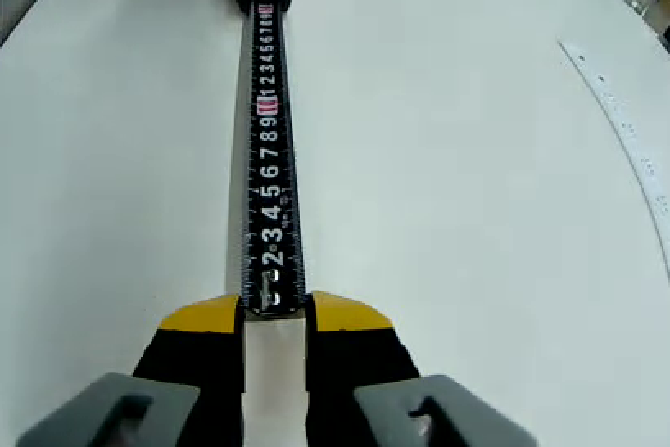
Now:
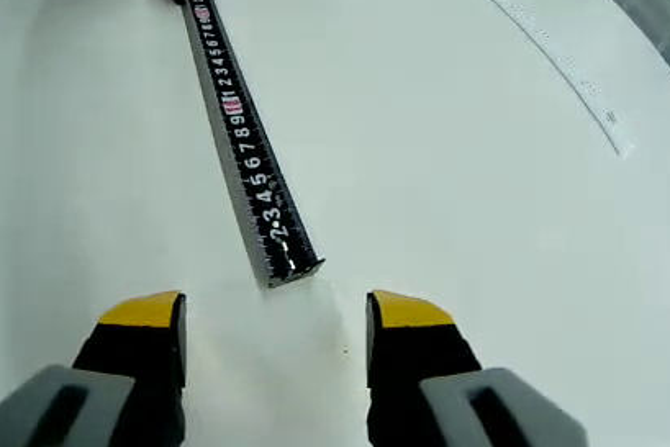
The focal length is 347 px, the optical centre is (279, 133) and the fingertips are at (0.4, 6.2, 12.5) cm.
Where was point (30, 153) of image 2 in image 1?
[54, 135]
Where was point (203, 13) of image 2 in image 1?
[266, 11]
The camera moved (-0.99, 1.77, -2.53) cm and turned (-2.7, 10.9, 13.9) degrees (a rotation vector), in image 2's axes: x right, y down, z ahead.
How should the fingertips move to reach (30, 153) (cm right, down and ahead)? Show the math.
Match in image 1: (54, 135)
Lens distortion: too large to triangulate
Depth ≈ 17.7 cm
Right of the camera ≈ -15.6 cm
Down from the camera ≈ 1.2 cm
Offset = (right, down, depth) - fingertips = (-15.6, 1.2, 17.7) - (0.4, 6.2, 12.5) = (-16.0, -5.0, 5.2) cm
Between the fingers? no
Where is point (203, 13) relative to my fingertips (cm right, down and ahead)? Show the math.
Match in image 1: (266, 11)
Lens distortion: too large to triangulate
Depth ≈ 24.8 cm
Right of the camera ≈ -5.7 cm
Down from the camera ≈ -9.1 cm
Offset = (right, down, depth) - fingertips = (-5.7, -9.1, 24.8) - (0.4, 6.2, 12.5) = (-6.1, -15.3, 12.3) cm
Between the fingers? no
